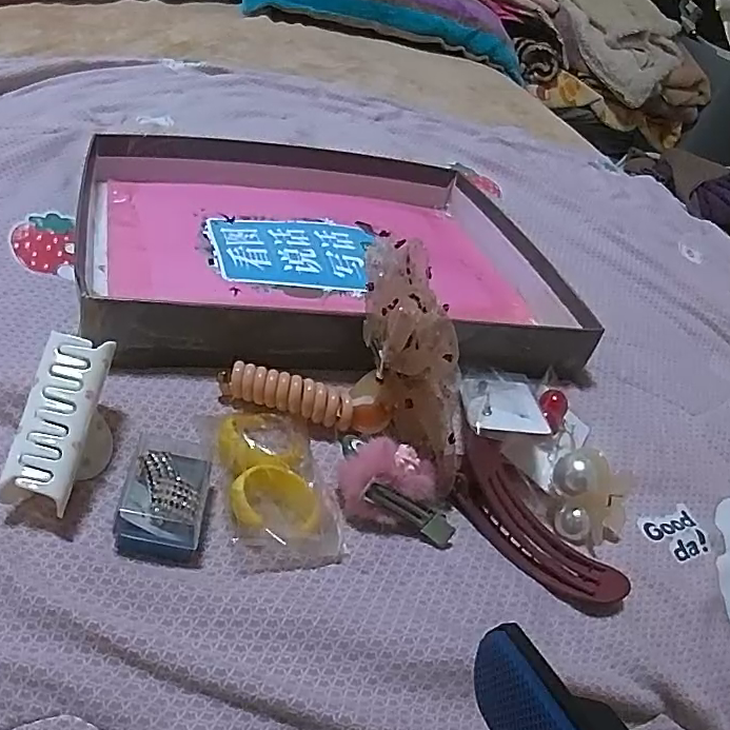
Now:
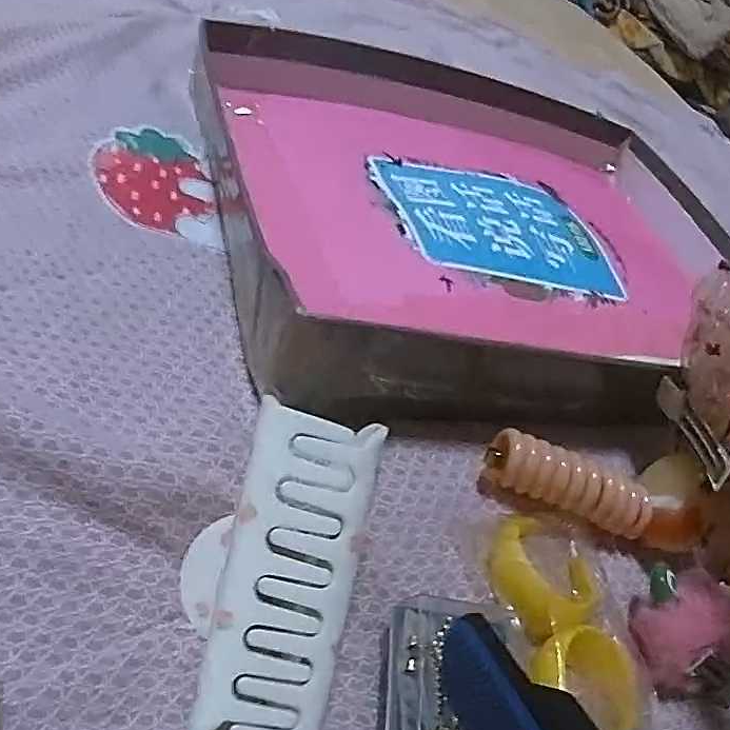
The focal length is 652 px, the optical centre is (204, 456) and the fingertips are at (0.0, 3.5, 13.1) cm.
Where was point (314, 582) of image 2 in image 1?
[66, 411]
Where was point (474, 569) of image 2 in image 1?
[209, 442]
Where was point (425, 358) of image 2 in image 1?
[179, 320]
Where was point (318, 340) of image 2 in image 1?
[98, 312]
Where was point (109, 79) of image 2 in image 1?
[33, 180]
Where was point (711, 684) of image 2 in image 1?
[408, 520]
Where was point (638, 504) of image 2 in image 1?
[338, 402]
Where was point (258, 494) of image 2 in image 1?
[40, 373]
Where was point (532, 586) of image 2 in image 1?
[237, 445]
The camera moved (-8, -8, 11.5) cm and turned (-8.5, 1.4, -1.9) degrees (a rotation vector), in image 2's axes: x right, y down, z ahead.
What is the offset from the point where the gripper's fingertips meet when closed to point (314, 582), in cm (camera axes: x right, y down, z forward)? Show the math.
In image 1: (66, 411)
Lens distortion: small
With the camera's turn undone = (66, 411) rotated by (8.5, -1.4, 1.9) degrees = (49, 307)
Disparity in y = 307 - 582 = -275 px
Pixels from centre = 307 - 456 = -149 px
Depth = (focal length · move down - pixels from centre · move ahead) / disparity = (652 · (-8) - (-149) · 11.5) / (-275) = (-5216 - (-1713.5)) / (-275) = -3502.5 / (-275) = 12.7 cm
Right of the camera = (x - centre x) · depth / focal length = (314 - 204) · 12.7 / 652 = 2.1 cm
Down from the camera = (y - centre y) · depth / focal length = (582 - 456) · 12.7 / 652 = 2.5 cm
Offset = (right, down, depth) - fingertips = (2.1, 2.5, 12.7) - (0.0, 3.5, 13.1) = (2.1, -1.0, -0.4) cm
Is that point where the fingertips would close? maybe
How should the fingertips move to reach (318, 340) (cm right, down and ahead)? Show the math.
In image 1: (98, 312)
Lens distortion: small
With the camera's turn undone = (98, 312) rotated by (8.5, -1.4, 1.9) degrees = (83, 201)
Disparity in x = 83 - 318 = -235 px
Pixels from centre = 83 - 204 = -121 px
Depth = (focal length · move right - pixels from centre · move ahead) / disparity = (652 · (-8) - (-121) · 11.5) / (-235) = (-5216 - (-1391.5)) / (-235) = -3824.5 / (-235) = 16.3 cm
Right of the camera = (x - centre x) · depth / focal length = (318 - 204) · 16.3 / 652 = 2.9 cm
Down from the camera = (y - centre y) · depth / focal length = (340 - 456) · 16.3 / 652 = -2.9 cm
Offset = (right, down, depth) - fingertips = (2.9, -2.9, 16.3) - (0.0, 3.5, 13.1) = (2.9, -6.4, 3.2) cm
Is that point where the fingertips would close? no
